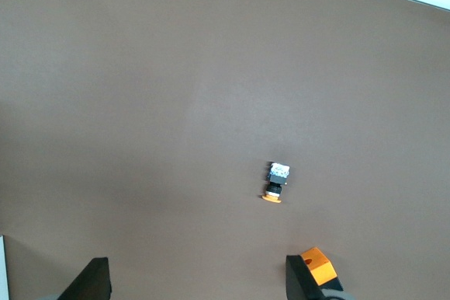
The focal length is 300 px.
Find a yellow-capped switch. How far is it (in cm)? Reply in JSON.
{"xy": [320, 266], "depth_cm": 56.1}
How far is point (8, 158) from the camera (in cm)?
59.7
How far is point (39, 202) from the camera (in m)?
0.606
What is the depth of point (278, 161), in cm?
61.9
